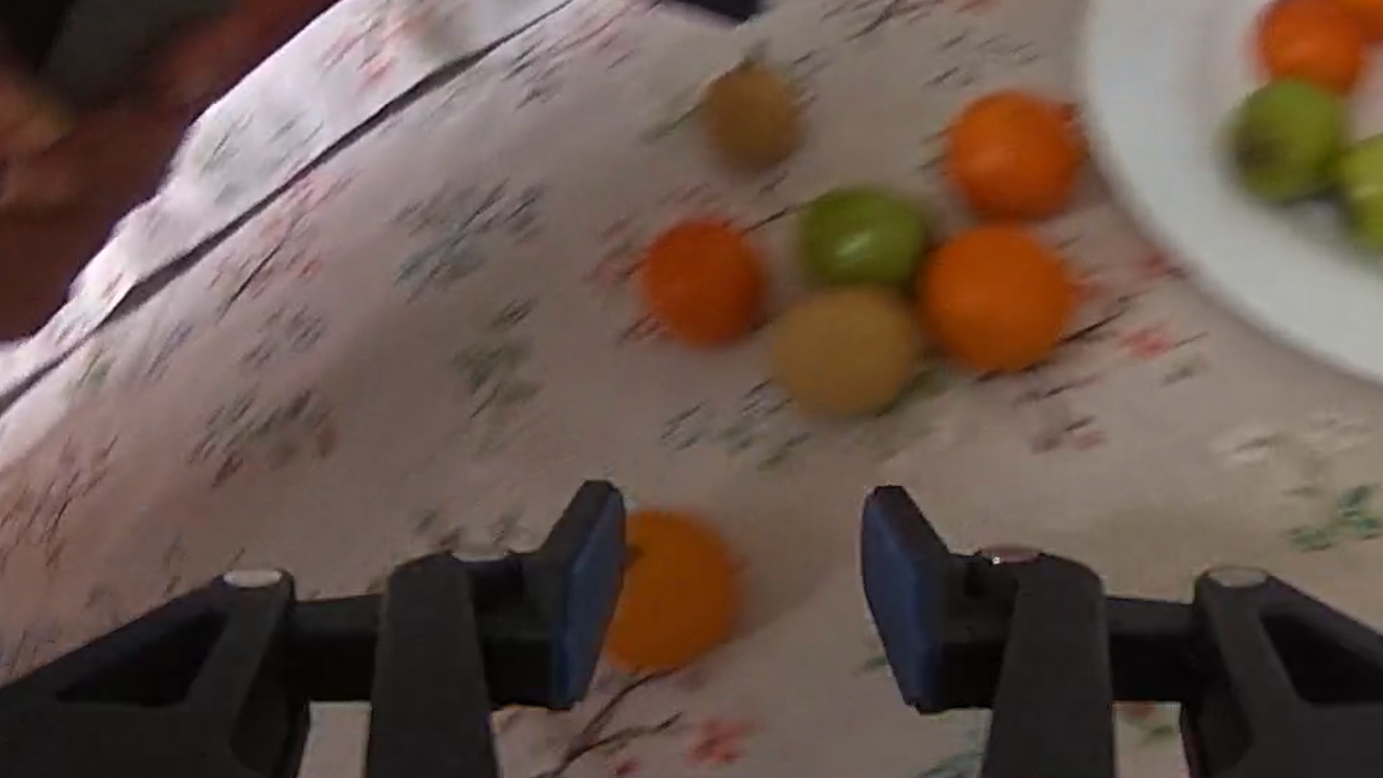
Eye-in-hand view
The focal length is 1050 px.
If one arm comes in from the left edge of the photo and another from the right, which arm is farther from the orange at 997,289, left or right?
left
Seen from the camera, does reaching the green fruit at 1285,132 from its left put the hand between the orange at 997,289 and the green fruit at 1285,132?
yes
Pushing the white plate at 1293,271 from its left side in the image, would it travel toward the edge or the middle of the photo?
the edge
